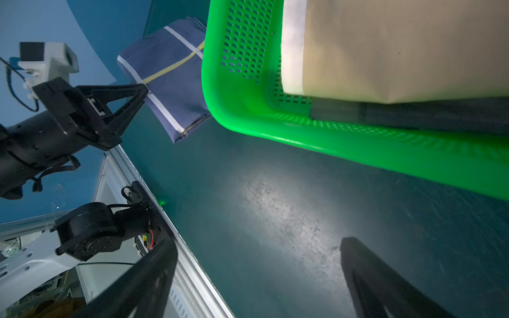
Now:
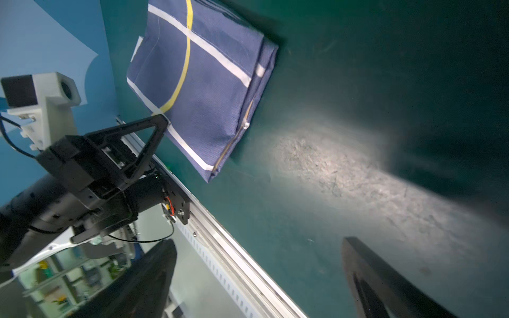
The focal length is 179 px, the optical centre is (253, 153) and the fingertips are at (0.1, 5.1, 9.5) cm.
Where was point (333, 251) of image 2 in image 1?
[292, 306]
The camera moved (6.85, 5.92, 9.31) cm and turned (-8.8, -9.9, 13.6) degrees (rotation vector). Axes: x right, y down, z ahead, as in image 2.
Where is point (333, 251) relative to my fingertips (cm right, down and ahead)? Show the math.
Match in image 1: (292, 306)
Lens distortion: small, but non-square pixels can throw off triangulation
Depth ~ 16.6 cm
Right of the camera ~ 7.4 cm
Down from the camera ~ 8.5 cm
Offset = (right, down, depth) - fingertips = (7.4, 8.5, 16.6) - (0.1, 5.1, 9.5) = (7.3, 3.4, 7.1) cm
Between the fingers? no
